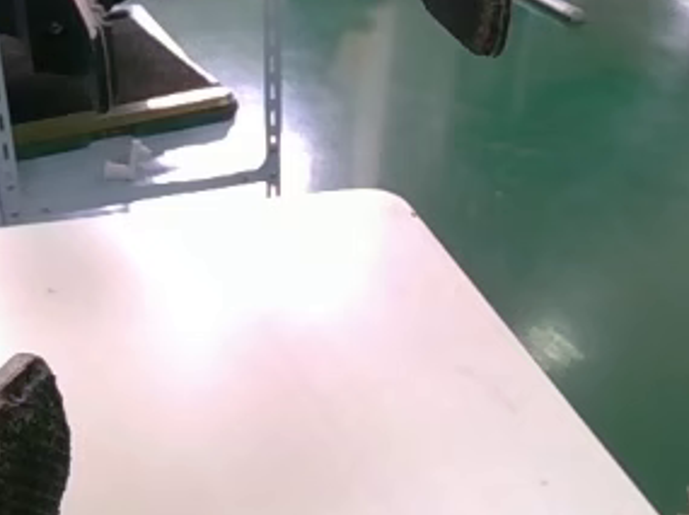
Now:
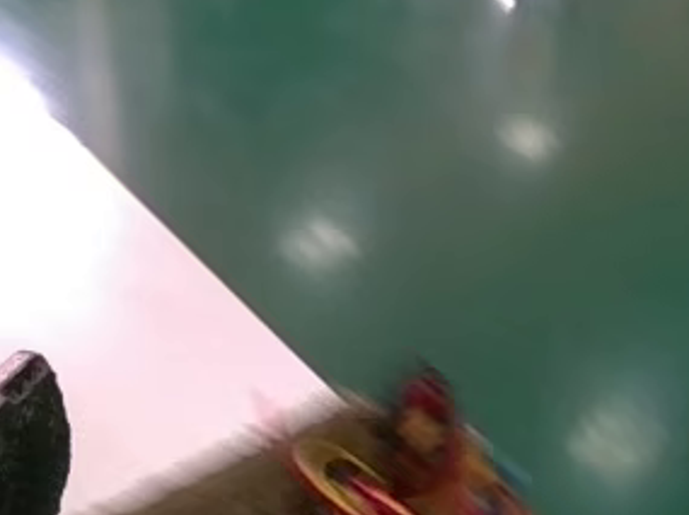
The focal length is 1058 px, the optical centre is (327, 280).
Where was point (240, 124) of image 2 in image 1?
[519, 214]
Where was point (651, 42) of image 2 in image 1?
out of view
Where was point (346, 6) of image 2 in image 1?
[637, 116]
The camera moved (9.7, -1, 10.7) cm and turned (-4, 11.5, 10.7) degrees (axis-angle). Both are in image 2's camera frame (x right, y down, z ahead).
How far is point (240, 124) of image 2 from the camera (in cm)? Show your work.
Same point in image 1: (519, 214)
Lens distortion: small
With the camera's turn undone = (519, 214) rotated by (4, -11.5, -10.7) degrees = (284, 126)
Parallax in x = 284 − 240 = 44 px
Pixels from centre = 284 − 327 = -43 px
Depth = (focal length × move right − pixels from centre × move ahead) / parallax = (1058 × 9.7 − (-43) × 10.7) / 44 = (10262.6 − (-460.1)) / 44 = 10722.7 / 44 = 243.7 cm
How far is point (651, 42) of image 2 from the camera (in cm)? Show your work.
Same point in image 1: out of view, so can't triangulate
Depth ≈ 272.5 cm
